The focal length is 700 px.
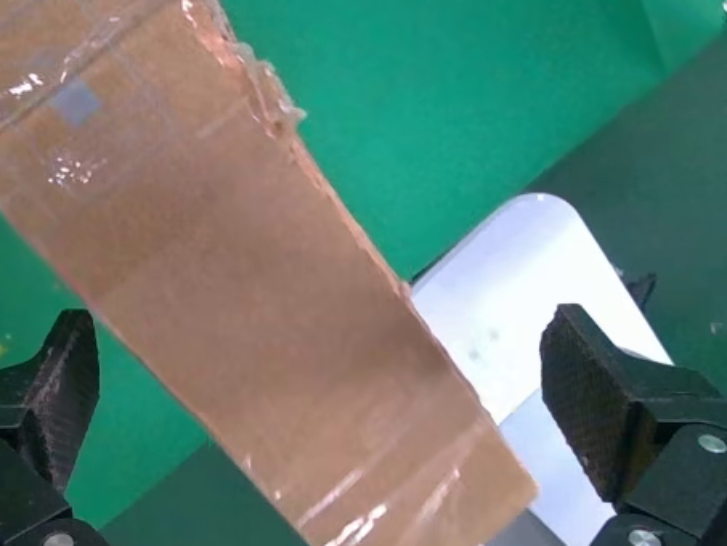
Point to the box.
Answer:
(138, 204)

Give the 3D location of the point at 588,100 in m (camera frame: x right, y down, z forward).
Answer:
(0.142, -0.111, 0.475)

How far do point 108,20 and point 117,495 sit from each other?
1.190 feet

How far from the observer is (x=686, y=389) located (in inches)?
5.09

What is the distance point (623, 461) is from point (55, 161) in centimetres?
12.1

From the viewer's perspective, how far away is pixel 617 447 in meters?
0.13

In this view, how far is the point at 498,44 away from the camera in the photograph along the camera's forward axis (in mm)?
428

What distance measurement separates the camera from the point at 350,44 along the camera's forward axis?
1.261 feet

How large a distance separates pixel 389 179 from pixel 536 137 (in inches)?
4.23

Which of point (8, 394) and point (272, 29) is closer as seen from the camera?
point (8, 394)

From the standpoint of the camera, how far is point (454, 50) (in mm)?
415

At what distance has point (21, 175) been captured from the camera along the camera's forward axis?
13.1 cm

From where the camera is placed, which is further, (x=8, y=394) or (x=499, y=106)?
(x=499, y=106)

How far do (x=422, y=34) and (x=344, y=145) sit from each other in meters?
0.07

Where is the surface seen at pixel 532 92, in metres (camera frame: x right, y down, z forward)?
(0.102, -0.112, 0.452)

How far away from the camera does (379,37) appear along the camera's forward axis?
1.280 ft

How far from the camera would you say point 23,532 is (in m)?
0.08
